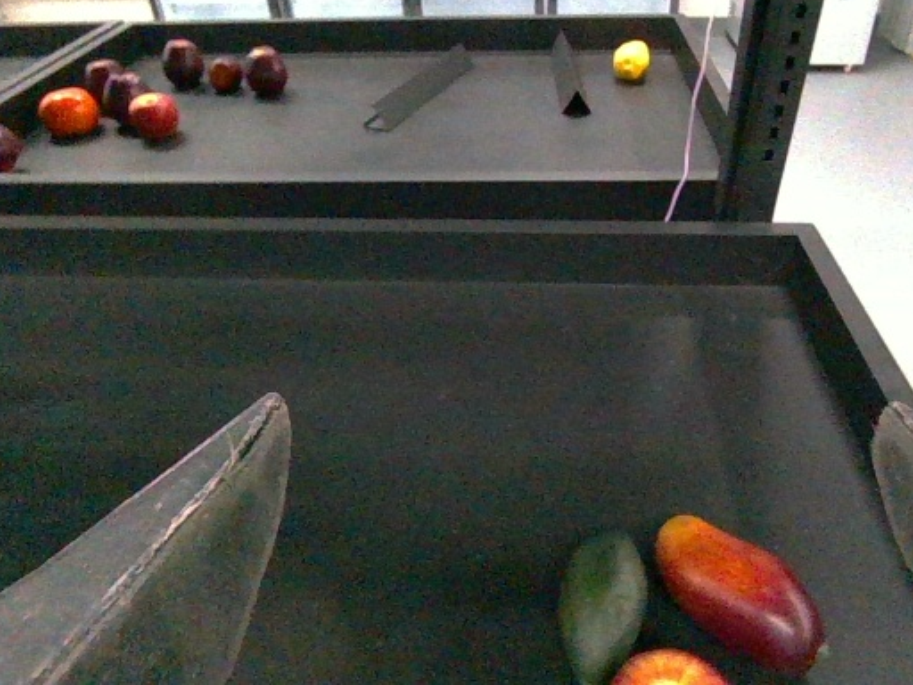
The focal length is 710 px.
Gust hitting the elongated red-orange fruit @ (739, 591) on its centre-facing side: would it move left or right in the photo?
right

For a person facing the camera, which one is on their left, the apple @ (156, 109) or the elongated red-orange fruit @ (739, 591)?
the elongated red-orange fruit

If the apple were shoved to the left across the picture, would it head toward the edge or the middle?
the edge

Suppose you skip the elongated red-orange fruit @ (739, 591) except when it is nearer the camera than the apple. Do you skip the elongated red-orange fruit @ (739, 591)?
no

